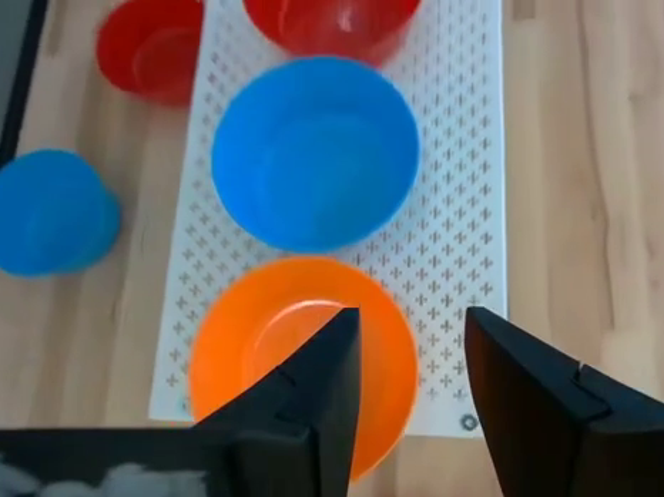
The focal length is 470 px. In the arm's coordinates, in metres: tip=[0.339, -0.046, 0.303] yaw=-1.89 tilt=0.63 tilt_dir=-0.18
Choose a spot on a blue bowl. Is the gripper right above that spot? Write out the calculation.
Blue bowl: pixel (317, 140)
Where the gripper would land: (427, 360)
Gap right in the image ~ -0.068 m
Gap up in the image ~ 0.139 m
Image right, in the arm's axes = (cos(yaw), sin(yaw)) = (cos(-1.89), sin(-1.89)) = (-0.314, -0.949)
Image up, in the arm's axes = (-sin(yaw), cos(yaw)) = (0.949, -0.314)
Move = gap right * image right + gap up * image up = -0.068 * (-0.314, -0.949) + 0.139 * (0.949, -0.314) = (0.153, 0.021) m
New position = tip + move = (0.339, -0.046) + (0.153, 0.021) = (0.492, -0.025) m
Distance to move = sqrt(0.153**2 + 0.021**2) = 0.154 m
Lined up (within 0.02 m)? 0.154 >= 0.02, so no
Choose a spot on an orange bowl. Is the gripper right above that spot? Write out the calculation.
Orange bowl: pixel (282, 301)
Where the gripper would land: (427, 360)
Gap right in the image ~ -0.081 m
Gap up in the image ~ 0.032 m
Image right, in the arm's axes = (cos(yaw), sin(yaw)) = (cos(-1.89), sin(-1.89)) = (-0.314, -0.949)
Image up, in the arm's axes = (-sin(yaw), cos(yaw)) = (0.949, -0.314)
Move = gap right * image right + gap up * image up = -0.081 * (-0.314, -0.949) + 0.032 * (0.949, -0.314) = (0.056, 0.067) m
New position = tip + move = (0.339, -0.046) + (0.056, 0.067) = (0.395, 0.021) m
Distance to move = sqrt(0.056**2 + 0.067**2) = 0.087 m
Lined up (within 0.02 m)? 0.087 >= 0.02, so no
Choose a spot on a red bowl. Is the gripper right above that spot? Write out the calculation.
Red bowl: pixel (355, 29)
Where the gripper would land: (427, 360)
Gap right in the image ~ -0.046 m
Gap up in the image ~ 0.231 m
Image right, in the arm's axes = (cos(yaw), sin(yaw)) = (cos(-1.89), sin(-1.89)) = (-0.314, -0.949)
Image up, in the arm's axes = (-sin(yaw), cos(yaw)) = (0.949, -0.314)
Move = gap right * image right + gap up * image up = -0.046 * (-0.314, -0.949) + 0.231 * (0.949, -0.314) = (0.234, -0.029) m
New position = tip + move = (0.339, -0.046) + (0.234, -0.029) = (0.573, -0.075) m
Distance to move = sqrt(0.234**2 + (-0.029)**2) = 0.236 m
Lined up (within 0.02 m)? 0.236 >= 0.02, so no
